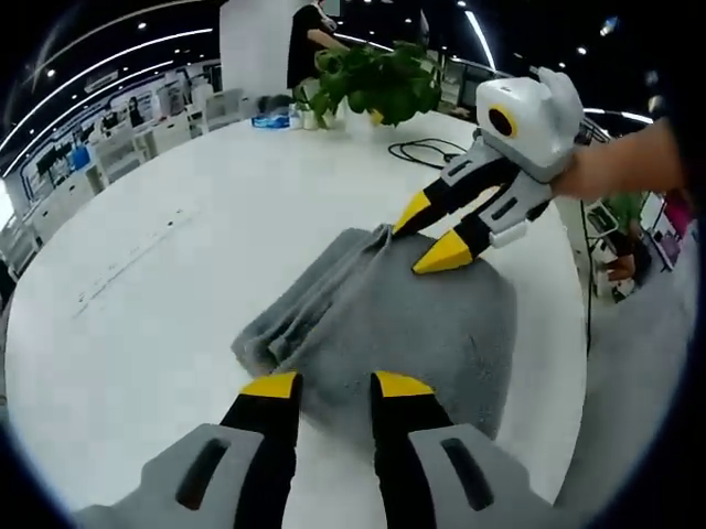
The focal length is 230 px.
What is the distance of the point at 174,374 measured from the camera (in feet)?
0.472

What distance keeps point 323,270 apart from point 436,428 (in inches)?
5.94

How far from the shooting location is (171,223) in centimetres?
28.5

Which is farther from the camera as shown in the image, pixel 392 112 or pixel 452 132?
pixel 452 132

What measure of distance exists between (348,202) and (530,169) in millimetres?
243

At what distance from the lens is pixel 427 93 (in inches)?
16.47

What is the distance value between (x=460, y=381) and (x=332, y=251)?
0.150m

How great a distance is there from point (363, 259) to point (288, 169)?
30.1 cm

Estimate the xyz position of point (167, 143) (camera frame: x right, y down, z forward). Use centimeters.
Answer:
(-179.0, -125.5, 157.5)

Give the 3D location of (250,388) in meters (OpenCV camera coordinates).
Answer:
(-0.041, 0.053, 0.087)

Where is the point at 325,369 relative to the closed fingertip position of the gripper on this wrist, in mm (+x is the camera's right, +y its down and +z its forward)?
(-9, 9, 4)

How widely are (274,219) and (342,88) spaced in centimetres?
39.5

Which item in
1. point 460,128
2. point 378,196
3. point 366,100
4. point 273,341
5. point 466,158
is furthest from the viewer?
point 460,128

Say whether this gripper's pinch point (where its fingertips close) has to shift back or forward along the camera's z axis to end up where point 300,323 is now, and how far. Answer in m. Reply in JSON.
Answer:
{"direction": "forward", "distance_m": 0.025}

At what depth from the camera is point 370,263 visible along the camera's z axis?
0.627ft

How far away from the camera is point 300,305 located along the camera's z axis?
16.4cm

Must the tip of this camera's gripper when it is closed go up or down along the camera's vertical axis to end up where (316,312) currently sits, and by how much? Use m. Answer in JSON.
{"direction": "up", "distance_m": 0.021}

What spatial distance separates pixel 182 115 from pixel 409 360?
2.757 m

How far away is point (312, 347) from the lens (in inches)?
5.40

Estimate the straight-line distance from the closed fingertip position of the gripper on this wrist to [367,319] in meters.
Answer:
0.037

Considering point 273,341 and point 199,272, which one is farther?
point 199,272

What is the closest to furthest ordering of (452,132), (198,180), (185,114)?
(198,180)
(452,132)
(185,114)

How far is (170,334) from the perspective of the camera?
0.551 ft

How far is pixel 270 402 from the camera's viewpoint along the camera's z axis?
79mm

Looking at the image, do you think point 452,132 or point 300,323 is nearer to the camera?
point 300,323

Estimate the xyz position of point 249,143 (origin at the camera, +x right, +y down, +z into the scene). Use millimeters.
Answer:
(-260, -340, 534)

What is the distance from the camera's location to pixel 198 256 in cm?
23.8
